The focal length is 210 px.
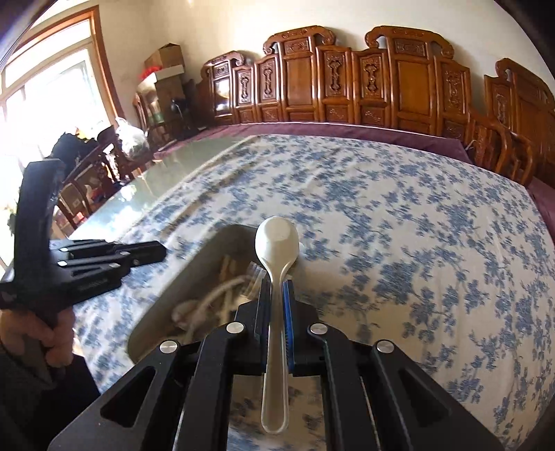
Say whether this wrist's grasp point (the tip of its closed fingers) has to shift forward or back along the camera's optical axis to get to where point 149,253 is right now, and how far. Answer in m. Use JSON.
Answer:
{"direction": "forward", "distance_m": 0.052}

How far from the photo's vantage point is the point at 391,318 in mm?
194

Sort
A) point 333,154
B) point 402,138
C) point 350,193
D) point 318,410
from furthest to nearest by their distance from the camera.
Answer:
point 402,138 > point 333,154 > point 350,193 > point 318,410

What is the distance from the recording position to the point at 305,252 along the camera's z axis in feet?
0.946

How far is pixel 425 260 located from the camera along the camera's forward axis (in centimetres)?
23.5

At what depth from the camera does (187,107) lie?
154.7cm

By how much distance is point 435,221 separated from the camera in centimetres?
27.8

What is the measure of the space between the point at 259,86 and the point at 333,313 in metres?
1.575

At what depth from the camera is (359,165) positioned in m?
0.445

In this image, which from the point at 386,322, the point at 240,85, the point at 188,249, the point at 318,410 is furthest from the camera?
the point at 240,85

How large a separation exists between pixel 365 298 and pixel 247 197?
0.964 ft

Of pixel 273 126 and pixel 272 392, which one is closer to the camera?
pixel 272 392

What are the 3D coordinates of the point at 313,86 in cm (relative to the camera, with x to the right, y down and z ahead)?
(23.0, -91.6, 108.7)

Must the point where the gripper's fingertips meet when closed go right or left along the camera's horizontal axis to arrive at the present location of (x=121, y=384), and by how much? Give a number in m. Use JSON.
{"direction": "left", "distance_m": 0.051}

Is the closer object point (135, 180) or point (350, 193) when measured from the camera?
point (350, 193)

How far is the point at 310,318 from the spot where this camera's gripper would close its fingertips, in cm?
4.2

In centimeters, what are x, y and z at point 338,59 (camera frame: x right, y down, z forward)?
(36.7, -102.8, 90.9)

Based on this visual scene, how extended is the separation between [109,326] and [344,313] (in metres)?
0.346

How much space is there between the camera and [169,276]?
0.300 meters

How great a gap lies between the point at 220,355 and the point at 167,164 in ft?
2.848

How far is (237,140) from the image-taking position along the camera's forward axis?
744 mm

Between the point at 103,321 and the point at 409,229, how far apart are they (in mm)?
515

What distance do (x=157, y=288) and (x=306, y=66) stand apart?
55.51 inches

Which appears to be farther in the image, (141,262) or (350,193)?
(350,193)

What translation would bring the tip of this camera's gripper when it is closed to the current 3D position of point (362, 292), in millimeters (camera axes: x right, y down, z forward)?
(99, 31, 97)

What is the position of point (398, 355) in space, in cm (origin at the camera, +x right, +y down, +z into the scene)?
(4.5, 4.4, 6.0)

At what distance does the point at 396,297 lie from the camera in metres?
0.210
